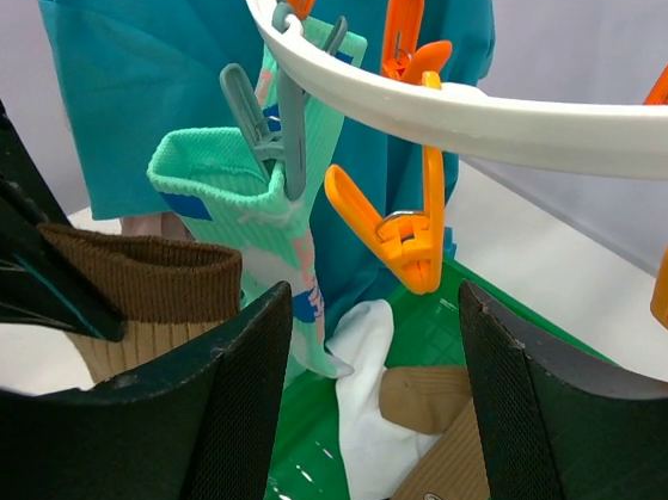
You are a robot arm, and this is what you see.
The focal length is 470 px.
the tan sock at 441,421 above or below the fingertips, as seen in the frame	below
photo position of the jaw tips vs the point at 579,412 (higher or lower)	higher
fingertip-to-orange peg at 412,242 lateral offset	right by 1.2 cm
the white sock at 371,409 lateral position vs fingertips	left by 0.7 cm
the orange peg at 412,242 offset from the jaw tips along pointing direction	1.1 cm
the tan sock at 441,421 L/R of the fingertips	right
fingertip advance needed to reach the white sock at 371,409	8.6 cm
